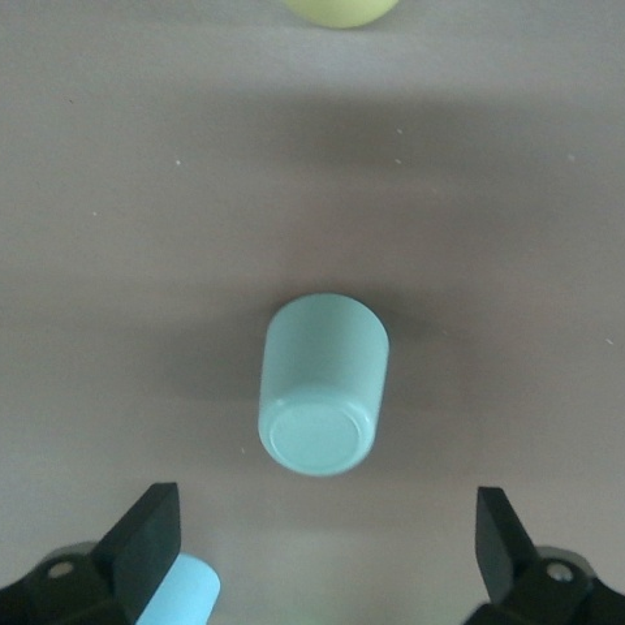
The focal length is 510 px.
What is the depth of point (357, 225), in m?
0.279
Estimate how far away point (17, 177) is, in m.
0.268
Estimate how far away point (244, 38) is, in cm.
23.6
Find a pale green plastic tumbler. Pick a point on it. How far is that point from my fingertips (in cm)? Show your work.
Where the fingertips would meet: pixel (333, 498), depth: about 16.4 cm
Pale green plastic tumbler: pixel (327, 344), depth: about 26.1 cm
Ahead = object depth - fingertip depth = 26.1 - 16.4 = 9.7 cm
Right of the fingertips: about -0.9 cm
Down from the fingertips: about -4.4 cm
Distance = sqrt(ahead^2 + right^2 + down^2) = sqrt(9.7^2 + (-0.9)^2 + (-4.4)^2) = 10.7 cm
